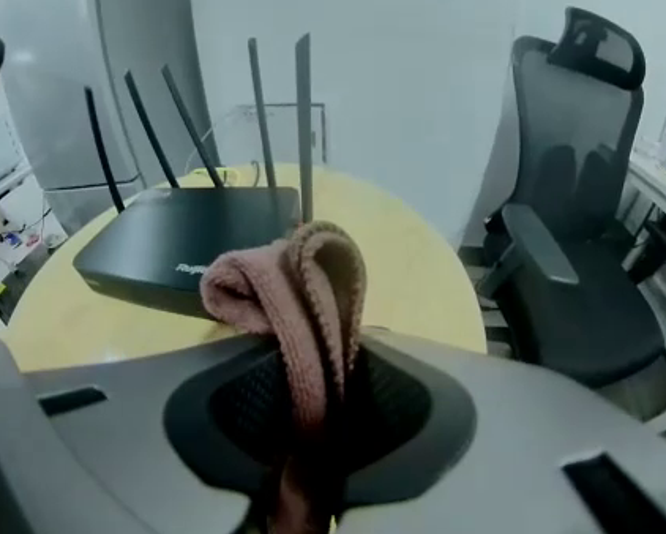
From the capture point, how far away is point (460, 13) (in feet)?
1.038

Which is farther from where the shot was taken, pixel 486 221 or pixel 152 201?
pixel 486 221

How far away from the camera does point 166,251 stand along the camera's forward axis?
21.0 cm

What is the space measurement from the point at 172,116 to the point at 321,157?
1.813ft

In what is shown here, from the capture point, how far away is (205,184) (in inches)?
15.48

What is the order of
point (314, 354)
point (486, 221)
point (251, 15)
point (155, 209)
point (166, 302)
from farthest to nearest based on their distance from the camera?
point (486, 221)
point (251, 15)
point (155, 209)
point (166, 302)
point (314, 354)

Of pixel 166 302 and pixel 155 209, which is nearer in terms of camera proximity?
pixel 166 302

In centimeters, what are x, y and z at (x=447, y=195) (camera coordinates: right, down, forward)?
(37.0, -21.6, 69.5)

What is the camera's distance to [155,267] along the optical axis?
196 millimetres

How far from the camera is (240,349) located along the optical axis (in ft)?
0.271

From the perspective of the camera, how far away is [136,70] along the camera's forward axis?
38.2cm

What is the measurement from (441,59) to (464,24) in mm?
109

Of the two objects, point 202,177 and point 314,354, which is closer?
point 314,354

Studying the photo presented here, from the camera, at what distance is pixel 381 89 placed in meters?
0.496

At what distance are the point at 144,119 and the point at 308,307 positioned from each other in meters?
0.364

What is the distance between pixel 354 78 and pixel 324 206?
1.378ft

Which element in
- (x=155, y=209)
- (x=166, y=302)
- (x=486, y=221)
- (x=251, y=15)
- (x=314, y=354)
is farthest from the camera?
(x=486, y=221)

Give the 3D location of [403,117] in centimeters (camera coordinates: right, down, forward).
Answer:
(19.7, -39.3, 54.3)

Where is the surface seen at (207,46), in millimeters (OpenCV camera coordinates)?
(-376, -622, 447)

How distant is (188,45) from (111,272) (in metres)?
0.972

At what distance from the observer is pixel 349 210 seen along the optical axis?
339 millimetres

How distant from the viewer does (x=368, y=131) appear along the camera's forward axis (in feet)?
1.937

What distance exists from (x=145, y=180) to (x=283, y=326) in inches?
28.99
